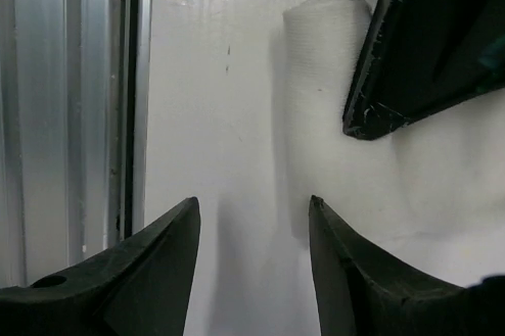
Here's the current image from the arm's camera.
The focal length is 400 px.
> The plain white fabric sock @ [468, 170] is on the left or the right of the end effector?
right
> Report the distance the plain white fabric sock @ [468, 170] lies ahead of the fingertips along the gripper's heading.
25 millimetres
